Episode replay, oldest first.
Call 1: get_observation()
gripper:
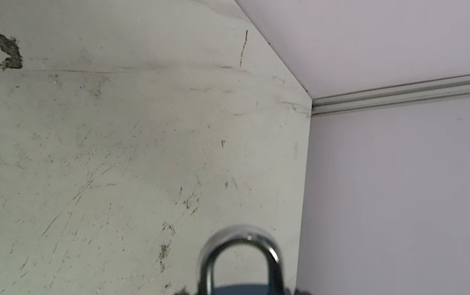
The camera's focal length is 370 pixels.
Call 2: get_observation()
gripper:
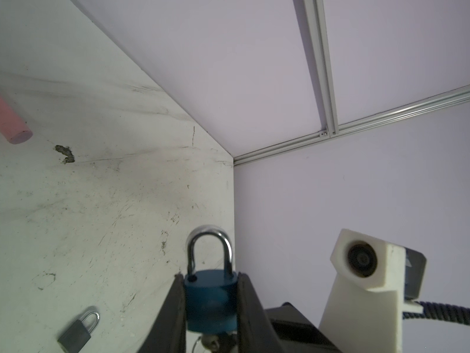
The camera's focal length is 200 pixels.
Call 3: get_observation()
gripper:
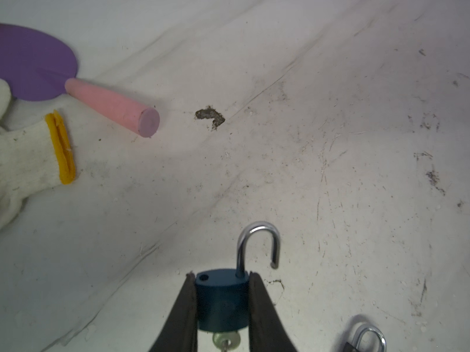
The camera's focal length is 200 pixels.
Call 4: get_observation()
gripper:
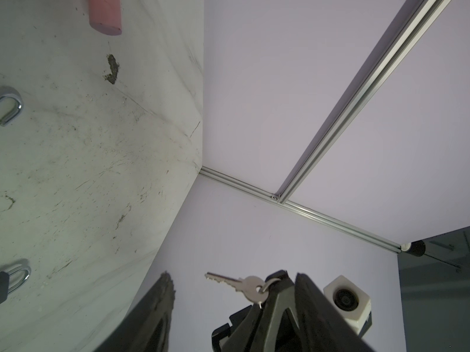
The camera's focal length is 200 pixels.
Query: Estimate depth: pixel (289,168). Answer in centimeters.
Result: Approx. 73.7 cm.
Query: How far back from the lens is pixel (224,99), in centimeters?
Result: Approx. 59.3 cm.
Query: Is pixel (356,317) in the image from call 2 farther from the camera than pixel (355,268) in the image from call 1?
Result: Nope.
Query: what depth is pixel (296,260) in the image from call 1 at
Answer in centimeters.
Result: Approx. 71.9 cm.
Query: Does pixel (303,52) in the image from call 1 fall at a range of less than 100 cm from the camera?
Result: Yep.
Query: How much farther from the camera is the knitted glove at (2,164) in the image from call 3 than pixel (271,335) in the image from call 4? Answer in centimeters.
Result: 3.9 cm.
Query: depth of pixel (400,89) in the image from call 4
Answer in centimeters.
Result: Approx. 40.7 cm.
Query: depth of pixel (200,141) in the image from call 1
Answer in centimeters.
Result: Approx. 50.9 cm.
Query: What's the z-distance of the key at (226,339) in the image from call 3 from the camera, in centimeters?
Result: Approx. 6.3 cm.
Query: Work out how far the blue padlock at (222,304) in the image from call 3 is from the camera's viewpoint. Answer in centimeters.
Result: Approx. 7.4 cm.
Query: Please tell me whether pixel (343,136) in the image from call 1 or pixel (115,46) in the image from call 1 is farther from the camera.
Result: Pixel (343,136) in the image from call 1.
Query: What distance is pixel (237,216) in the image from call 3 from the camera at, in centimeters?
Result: Approx. 19.0 cm.
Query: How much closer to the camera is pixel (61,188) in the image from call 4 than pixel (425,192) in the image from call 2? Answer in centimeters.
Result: 36.8 cm.
